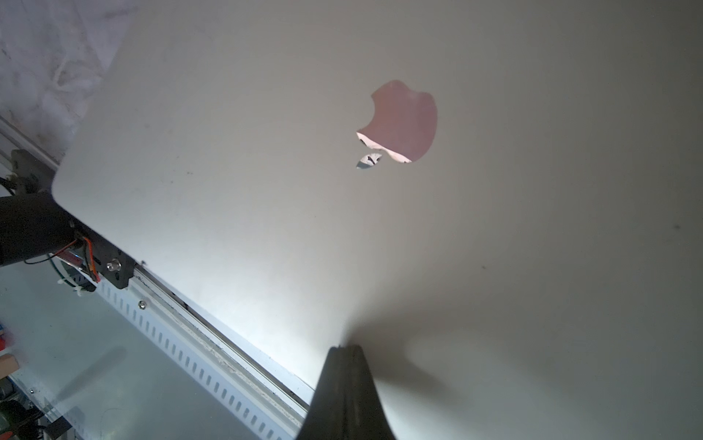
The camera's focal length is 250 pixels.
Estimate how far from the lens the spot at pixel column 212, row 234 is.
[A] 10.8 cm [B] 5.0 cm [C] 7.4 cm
[A] 10.8 cm

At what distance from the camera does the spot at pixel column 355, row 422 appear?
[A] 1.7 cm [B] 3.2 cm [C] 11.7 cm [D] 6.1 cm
[D] 6.1 cm

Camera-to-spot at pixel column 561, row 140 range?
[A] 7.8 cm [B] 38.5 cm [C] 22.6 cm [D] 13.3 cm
[A] 7.8 cm

